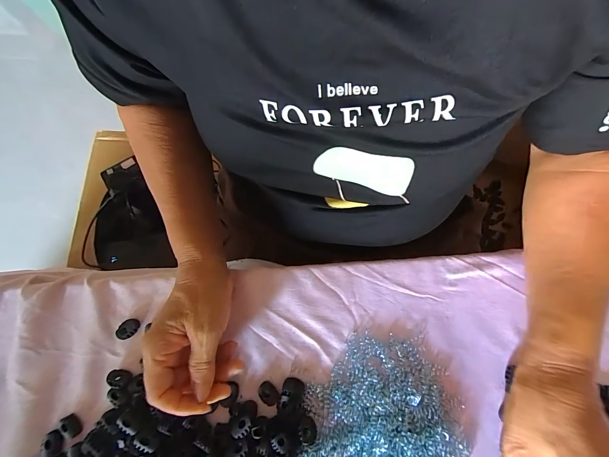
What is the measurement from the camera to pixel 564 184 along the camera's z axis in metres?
0.26

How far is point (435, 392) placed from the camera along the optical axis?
285 millimetres

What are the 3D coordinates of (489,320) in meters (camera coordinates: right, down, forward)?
(0.200, 0.100, 0.306)

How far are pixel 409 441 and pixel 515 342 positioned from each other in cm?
15.2

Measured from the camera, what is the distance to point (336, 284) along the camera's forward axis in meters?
0.32

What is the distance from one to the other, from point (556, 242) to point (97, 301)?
45.4cm

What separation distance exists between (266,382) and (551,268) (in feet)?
0.94

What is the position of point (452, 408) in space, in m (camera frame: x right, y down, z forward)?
(0.148, 0.181, 0.284)

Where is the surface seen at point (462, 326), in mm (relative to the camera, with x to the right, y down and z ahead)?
(169, 105, 305)

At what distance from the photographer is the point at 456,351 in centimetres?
29.9

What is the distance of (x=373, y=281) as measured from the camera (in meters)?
0.32

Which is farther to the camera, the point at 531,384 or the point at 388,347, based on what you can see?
the point at 388,347

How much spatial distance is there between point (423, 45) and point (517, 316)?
300 millimetres

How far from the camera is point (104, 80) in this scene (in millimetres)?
280

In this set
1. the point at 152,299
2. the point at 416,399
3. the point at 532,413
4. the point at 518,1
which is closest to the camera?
the point at 518,1

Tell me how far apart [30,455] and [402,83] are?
17.99 inches

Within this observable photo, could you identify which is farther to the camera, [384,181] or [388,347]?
[388,347]

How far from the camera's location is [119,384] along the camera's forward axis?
284 mm

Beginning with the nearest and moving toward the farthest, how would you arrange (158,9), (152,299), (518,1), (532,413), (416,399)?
(518,1) → (158,9) → (532,413) → (416,399) → (152,299)

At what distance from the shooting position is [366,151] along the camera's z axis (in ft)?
0.72

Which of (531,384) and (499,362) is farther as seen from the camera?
(499,362)

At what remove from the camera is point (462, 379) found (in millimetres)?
293

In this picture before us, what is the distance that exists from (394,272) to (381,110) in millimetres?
191
